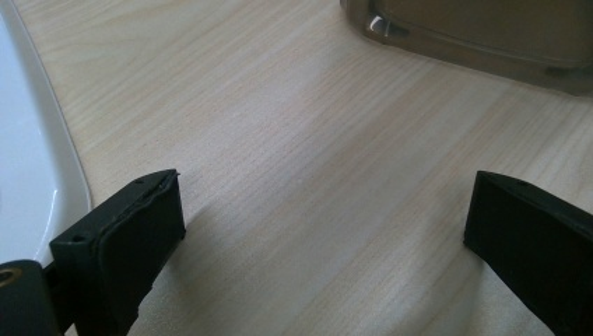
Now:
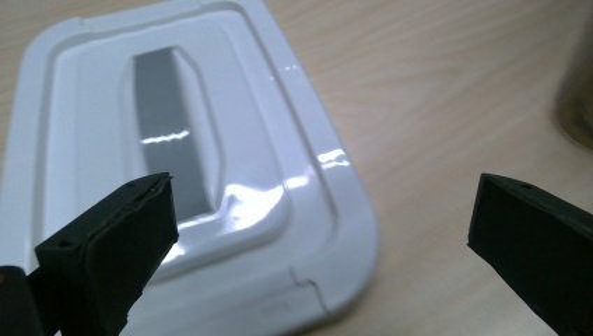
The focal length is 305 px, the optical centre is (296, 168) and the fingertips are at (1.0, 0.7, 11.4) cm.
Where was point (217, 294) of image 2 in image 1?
out of view
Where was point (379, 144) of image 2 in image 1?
[117, 93]
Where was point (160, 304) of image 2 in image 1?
out of view
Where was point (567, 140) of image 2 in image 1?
[359, 39]
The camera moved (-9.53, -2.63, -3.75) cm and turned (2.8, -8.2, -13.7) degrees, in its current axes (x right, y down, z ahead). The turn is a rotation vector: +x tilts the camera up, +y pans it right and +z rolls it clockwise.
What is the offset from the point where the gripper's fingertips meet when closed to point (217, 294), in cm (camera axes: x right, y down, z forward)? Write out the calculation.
In image 1: out of view, so can't triangulate
Depth by eye ≈ 13.8 cm
Right of the camera = (x - centre x) · depth / focal length = (217 - 296) · 13.8 / 305 = -3.6 cm
Down from the camera = (y - centre y) · depth / focal length = (294 - 168) · 13.8 / 305 = 5.7 cm
Offset = (right, down, depth) - fingertips = (-3.6, 5.7, 13.8) - (1.0, 0.7, 11.4) = (-4.6, 5.0, 2.4) cm
If I closed now, would that point be between the fingertips? no
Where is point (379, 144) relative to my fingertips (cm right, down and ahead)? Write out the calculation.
In image 1: (117, 93)
Lens distortion: small
Without the rotation = (117, 93) rotated by (-2.8, 8.2, 13.7) degrees = (192, 81)
Shift in x = 192 - 379 = -187 px
Pixels from centre = 192 - 296 = -104 px
Depth = (focal length · move right - pixels from centre · move ahead) / shift = (305 · (-9.53) - (-104) · (-3.75)) / (-187) = (-2906.65 - 390) / (-187) = -3296.65 / (-187) = 17.6 cm
Right of the camera = (x - centre x) · depth / focal length = (379 - 296) · 17.6 / 305 = 4.8 cm
Down from the camera = (y - centre y) · depth / focal length = (144 - 168) · 17.6 / 305 = -1.4 cm
Offset = (right, down, depth) - fingertips = (4.8, -1.4, 17.6) - (1.0, 0.7, 11.4) = (3.8, -2.1, 6.2) cm
If I closed now, would that point be between the fingertips? no
